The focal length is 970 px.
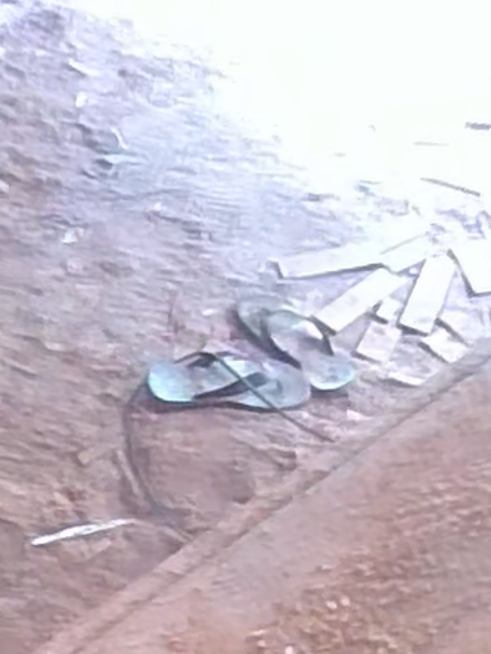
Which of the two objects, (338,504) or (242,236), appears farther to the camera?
(242,236)

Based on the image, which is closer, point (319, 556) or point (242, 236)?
point (319, 556)

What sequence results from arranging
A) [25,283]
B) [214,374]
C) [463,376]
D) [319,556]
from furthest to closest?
[25,283] → [214,374] → [463,376] → [319,556]

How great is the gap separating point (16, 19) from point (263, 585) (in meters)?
1.933

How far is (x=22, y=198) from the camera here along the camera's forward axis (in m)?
1.838

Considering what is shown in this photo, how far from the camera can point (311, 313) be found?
1626 mm

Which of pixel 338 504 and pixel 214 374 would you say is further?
pixel 214 374

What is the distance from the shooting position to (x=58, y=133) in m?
1.896

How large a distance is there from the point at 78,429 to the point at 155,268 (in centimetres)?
34.9

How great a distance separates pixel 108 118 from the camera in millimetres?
1942

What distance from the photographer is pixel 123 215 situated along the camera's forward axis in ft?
5.871

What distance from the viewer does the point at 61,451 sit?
1455 mm

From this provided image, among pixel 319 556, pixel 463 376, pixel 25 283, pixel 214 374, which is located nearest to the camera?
pixel 319 556

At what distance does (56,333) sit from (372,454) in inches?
44.38

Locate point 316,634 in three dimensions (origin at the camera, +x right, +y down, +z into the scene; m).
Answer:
(0.036, 0.155, 0.477)

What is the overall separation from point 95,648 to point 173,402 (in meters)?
1.028

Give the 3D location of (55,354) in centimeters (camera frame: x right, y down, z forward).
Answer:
(-31.1, 4.5, 159.1)

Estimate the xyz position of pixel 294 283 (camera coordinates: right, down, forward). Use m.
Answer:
(0.079, -0.068, 1.658)

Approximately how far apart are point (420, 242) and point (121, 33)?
0.808 metres

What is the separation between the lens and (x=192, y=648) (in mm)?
469

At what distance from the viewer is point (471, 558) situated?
0.513m

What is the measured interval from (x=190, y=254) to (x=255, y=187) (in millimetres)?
182

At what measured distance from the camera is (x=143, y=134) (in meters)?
1.906
